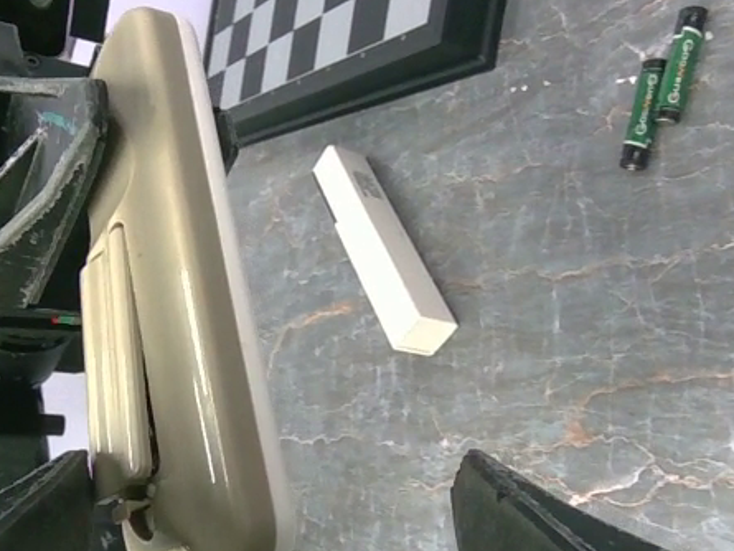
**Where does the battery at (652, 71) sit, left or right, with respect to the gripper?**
right

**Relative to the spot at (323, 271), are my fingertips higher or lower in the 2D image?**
lower

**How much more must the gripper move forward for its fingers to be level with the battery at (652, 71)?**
19.4cm

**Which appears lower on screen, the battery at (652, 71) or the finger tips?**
the finger tips

